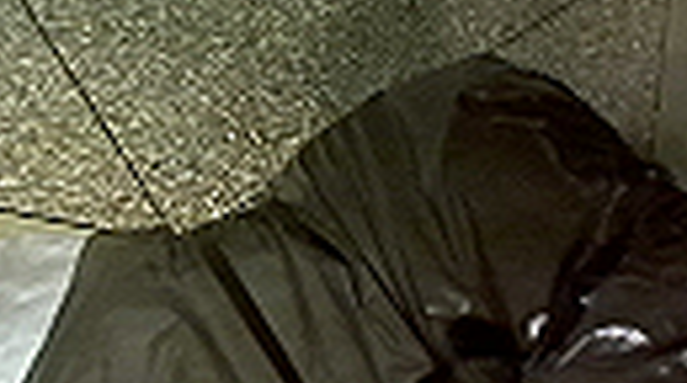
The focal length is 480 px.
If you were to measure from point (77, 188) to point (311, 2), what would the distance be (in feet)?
1.51

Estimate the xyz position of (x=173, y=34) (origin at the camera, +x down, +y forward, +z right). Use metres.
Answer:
(-0.252, 0.787, -0.271)

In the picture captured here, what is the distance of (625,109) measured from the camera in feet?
3.17

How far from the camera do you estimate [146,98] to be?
2.501ft

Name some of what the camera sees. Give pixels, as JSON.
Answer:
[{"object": "black trash bag", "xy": [359, 231]}]

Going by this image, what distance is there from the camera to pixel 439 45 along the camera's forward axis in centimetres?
83.4

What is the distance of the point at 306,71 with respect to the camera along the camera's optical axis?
31.98 inches

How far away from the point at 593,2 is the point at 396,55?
1.514 ft

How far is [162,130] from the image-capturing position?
76.0cm

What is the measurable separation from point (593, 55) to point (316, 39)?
0.58 meters

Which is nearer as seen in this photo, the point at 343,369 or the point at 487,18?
the point at 343,369

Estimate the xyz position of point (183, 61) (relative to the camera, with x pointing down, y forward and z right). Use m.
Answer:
(-0.208, 0.783, -0.252)

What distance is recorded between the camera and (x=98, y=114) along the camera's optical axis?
0.74 m

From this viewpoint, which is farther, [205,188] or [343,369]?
[205,188]

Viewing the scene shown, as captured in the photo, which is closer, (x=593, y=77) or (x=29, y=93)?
(x=29, y=93)

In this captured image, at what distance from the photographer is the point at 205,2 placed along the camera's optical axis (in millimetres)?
793

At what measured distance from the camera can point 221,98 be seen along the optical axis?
2.593 feet

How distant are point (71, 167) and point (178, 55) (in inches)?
9.03
